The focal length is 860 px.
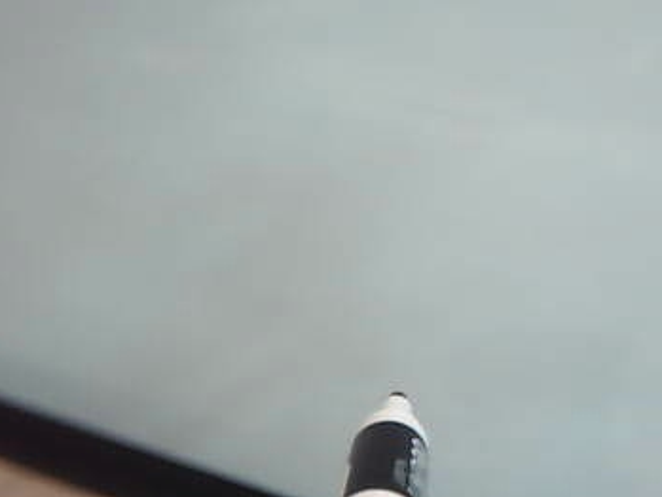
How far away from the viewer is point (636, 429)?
0.332 m

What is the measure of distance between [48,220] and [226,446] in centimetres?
13.8

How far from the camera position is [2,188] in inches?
17.26

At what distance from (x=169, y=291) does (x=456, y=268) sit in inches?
5.67

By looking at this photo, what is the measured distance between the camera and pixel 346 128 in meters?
0.338

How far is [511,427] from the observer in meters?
0.355

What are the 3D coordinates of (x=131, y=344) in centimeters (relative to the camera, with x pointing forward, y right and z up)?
(43.6, -9.7, -4.7)

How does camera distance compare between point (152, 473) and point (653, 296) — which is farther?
point (152, 473)

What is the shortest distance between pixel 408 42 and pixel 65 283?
0.222m

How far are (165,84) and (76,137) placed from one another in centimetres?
5.9

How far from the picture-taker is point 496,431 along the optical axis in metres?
0.359

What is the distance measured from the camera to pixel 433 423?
0.370 meters

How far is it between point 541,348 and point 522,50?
117 mm

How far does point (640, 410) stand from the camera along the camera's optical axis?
1.076ft

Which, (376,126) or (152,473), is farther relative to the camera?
(152,473)

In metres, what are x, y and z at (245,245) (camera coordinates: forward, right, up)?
(0.381, -0.037, 0.001)

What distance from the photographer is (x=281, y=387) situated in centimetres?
40.1

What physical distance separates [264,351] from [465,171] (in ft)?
0.441

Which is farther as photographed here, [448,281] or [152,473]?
[152,473]

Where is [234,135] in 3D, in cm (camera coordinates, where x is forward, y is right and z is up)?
(36.4, -3.9, 4.7)

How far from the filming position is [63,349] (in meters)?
0.460
